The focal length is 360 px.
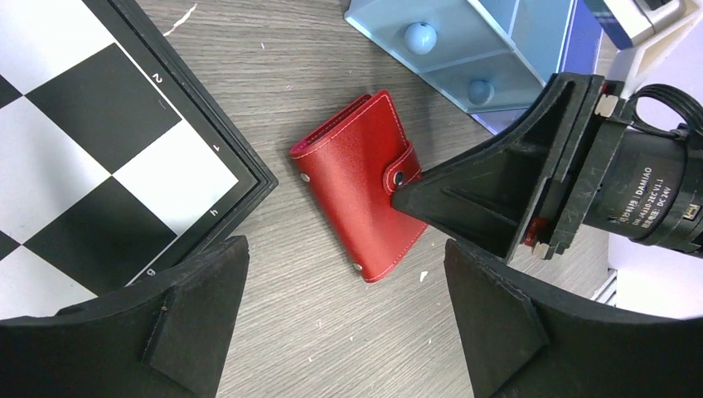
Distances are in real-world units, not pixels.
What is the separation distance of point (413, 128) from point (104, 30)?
0.199 metres

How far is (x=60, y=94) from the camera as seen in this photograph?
0.406 feet

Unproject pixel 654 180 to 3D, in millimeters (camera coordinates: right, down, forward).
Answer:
(144, -9, 169)

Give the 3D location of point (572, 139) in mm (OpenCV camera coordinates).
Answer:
(101, -28, 163)

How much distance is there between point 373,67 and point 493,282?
0.186 metres

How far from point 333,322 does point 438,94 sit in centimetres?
19.5

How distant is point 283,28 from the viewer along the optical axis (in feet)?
0.651

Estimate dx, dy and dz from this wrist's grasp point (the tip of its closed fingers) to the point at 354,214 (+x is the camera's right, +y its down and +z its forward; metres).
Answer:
(0.005, -0.010, 0.068)

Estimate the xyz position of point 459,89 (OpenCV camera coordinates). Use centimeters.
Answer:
(8.6, -8.7, 28.3)

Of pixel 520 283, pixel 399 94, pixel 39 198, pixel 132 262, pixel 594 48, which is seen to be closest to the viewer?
pixel 520 283

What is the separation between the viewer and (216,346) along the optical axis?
11.5 centimetres

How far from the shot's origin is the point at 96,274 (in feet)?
0.442

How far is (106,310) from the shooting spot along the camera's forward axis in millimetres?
71

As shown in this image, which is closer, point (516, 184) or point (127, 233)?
point (127, 233)

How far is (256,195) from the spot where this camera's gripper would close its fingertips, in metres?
0.054

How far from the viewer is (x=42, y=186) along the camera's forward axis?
123mm

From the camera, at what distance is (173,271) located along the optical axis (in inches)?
4.04

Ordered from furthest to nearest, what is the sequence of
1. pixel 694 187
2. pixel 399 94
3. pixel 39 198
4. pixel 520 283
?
pixel 399 94 > pixel 694 187 > pixel 39 198 > pixel 520 283

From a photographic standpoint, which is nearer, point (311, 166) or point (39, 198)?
point (39, 198)

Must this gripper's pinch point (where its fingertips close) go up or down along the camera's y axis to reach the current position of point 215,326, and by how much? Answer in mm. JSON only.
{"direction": "down", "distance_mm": 22}

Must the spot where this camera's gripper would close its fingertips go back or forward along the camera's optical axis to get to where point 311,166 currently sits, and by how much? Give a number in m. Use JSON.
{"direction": "forward", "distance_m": 0.049}

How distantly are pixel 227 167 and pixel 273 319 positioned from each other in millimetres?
97

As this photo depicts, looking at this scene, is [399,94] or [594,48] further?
[594,48]

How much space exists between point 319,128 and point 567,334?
0.562 ft

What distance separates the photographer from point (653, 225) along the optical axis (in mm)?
174

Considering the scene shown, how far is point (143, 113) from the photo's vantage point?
0.140 meters
